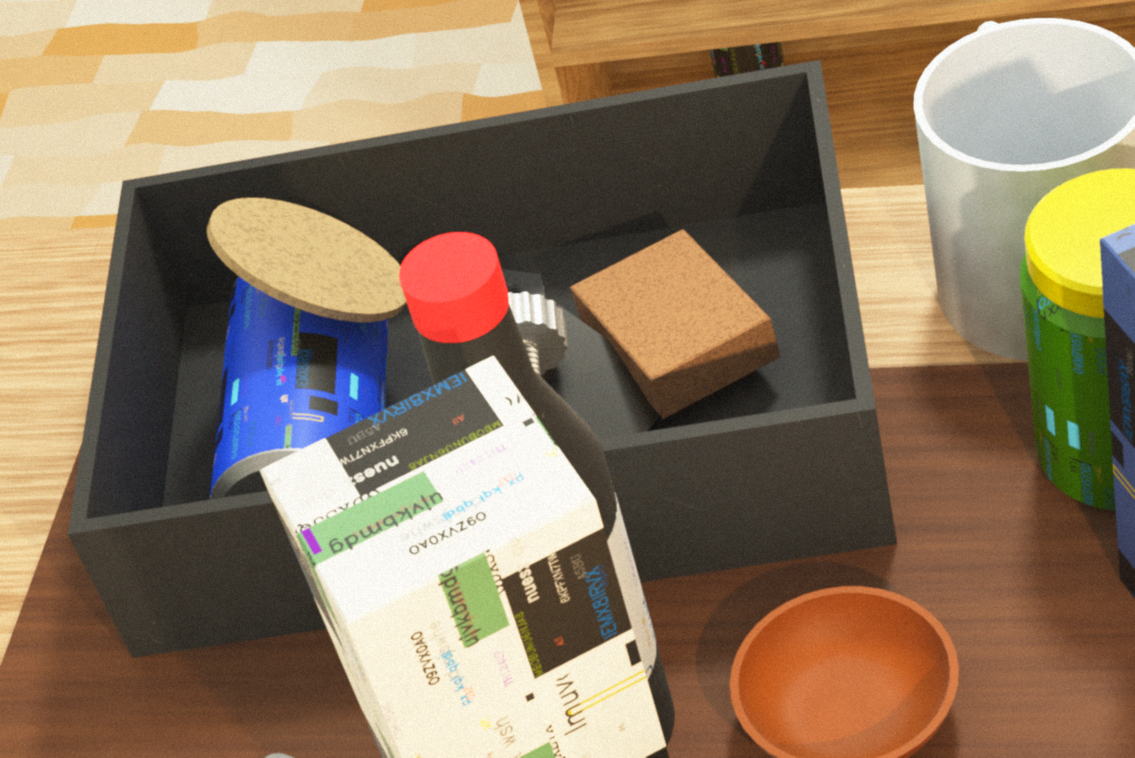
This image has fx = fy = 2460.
- Camera distance of the coaster at x=307, y=259? In centimeters, please. Just the number.
= 98.1
- From the camera, how far is the box at x=677, y=322? In centimeters, please. Just the number.
= 97.8
- What is the depth value of the mug at x=1013, y=121? In centimeters, please. Just the number.
= 100.0
- The spot at x=559, y=100 is how far from the camera? In centimeters, please. Just the number.
= 234.5
- Which of the bowl at x=844, y=676 or the spot at x=504, y=430 is the shorter distance from the camera?
= spot at x=504, y=430
